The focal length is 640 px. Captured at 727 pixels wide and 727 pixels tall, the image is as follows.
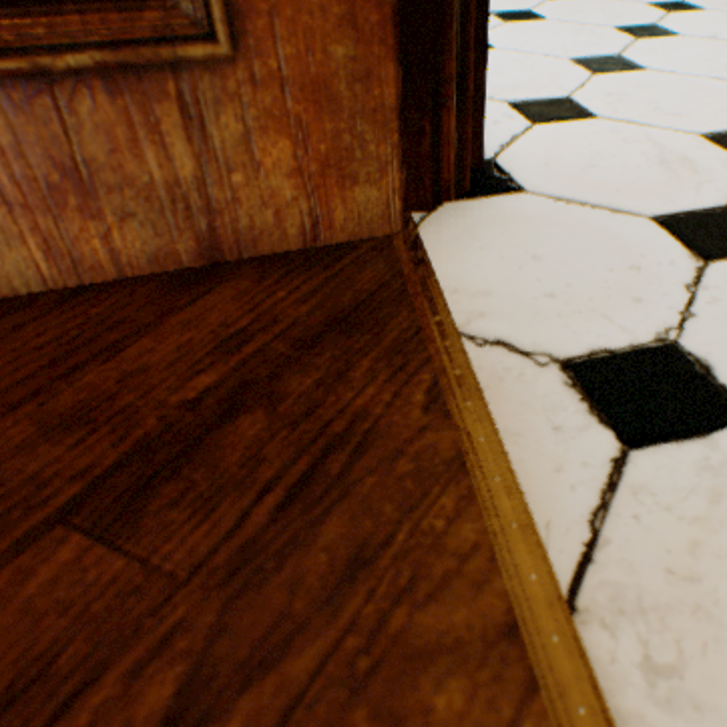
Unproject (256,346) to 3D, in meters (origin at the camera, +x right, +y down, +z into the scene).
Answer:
(-0.12, -0.02, 0.76)

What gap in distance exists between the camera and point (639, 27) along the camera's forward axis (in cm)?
195

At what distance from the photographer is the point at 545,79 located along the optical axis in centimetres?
155

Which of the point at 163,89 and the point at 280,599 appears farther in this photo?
the point at 163,89

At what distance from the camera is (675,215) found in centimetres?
96

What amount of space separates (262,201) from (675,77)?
1.20m

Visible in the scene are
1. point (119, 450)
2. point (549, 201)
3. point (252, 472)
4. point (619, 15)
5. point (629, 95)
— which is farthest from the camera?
point (619, 15)

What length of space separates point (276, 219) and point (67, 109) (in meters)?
0.25

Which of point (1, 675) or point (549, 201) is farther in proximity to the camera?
point (549, 201)

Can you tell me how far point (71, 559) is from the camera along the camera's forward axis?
55 cm

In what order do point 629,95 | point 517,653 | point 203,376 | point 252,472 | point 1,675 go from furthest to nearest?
1. point 629,95
2. point 203,376
3. point 252,472
4. point 1,675
5. point 517,653

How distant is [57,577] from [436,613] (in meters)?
0.30

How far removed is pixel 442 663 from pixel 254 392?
1.17 feet

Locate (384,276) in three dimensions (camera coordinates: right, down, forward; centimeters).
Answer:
(3, -11, 87)

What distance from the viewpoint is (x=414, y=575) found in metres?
0.50

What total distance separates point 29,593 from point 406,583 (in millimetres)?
289

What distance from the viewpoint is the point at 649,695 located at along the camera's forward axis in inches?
15.7

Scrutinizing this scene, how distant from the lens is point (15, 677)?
468 millimetres

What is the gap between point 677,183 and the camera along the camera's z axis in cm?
105

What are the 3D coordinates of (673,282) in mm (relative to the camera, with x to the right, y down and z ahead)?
(411, -106, 809)

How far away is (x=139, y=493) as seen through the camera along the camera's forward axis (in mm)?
597

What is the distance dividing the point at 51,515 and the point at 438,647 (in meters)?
0.35
